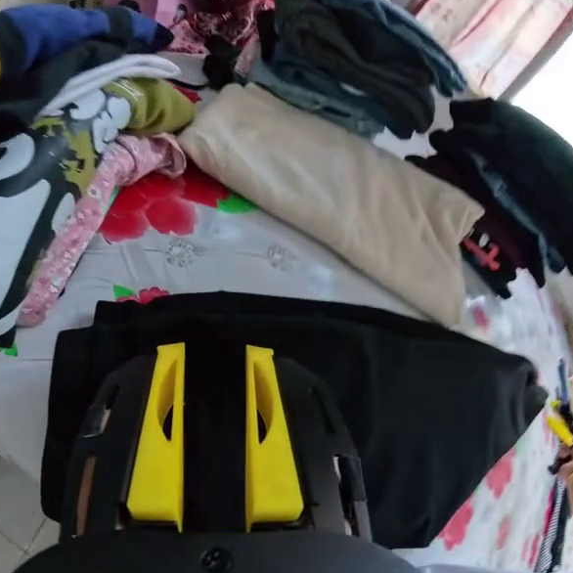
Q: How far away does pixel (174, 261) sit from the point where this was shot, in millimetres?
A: Approximately 261 mm
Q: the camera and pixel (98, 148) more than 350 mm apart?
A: Nope
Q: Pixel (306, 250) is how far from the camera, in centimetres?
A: Approximately 34.3 cm
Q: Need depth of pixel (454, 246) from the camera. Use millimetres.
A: Approximately 481 mm
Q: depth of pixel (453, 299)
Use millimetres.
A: Approximately 399 mm
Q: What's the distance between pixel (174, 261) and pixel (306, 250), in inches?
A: Approximately 6.2 in
